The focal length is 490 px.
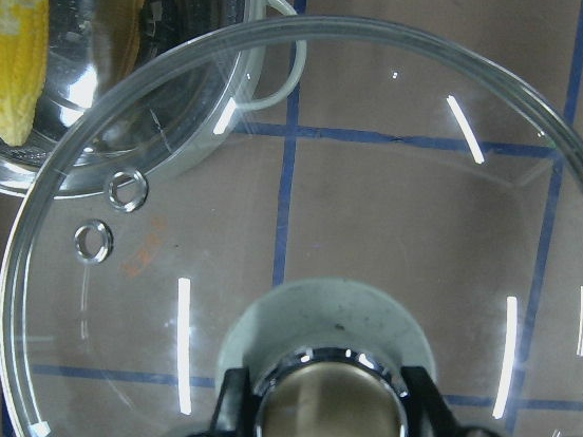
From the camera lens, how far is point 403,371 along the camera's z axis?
5.95 inches

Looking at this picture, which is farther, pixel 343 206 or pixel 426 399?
pixel 343 206

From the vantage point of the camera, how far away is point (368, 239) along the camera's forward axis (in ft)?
1.405

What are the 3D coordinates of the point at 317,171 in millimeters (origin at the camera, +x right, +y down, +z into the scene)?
(22, -40, 418)

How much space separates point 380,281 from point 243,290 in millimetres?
122

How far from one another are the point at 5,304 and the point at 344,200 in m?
0.290

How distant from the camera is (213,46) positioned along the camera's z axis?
0.585 feet

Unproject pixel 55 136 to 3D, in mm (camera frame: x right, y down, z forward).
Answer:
(-176, -61, 365)

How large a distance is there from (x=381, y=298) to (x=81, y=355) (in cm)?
32.7

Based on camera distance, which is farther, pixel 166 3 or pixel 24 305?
pixel 166 3

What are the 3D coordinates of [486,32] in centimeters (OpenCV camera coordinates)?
(15.9, -15.2, 40.1)

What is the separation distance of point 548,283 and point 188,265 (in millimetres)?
316

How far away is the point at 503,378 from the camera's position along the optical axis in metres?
0.450

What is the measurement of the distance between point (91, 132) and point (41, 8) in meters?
0.159

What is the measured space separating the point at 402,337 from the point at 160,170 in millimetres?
217

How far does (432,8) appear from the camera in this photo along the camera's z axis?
397 millimetres

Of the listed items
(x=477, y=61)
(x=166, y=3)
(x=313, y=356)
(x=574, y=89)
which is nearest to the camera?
(x=313, y=356)

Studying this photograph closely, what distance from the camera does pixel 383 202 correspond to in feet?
1.389

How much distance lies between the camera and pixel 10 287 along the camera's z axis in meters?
0.180

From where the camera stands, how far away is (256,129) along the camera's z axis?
41.1 cm

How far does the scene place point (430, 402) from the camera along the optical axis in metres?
0.130

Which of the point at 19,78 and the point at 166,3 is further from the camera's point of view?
the point at 166,3

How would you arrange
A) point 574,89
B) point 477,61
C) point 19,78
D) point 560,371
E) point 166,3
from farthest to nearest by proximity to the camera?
point 560,371 → point 574,89 → point 166,3 → point 19,78 → point 477,61
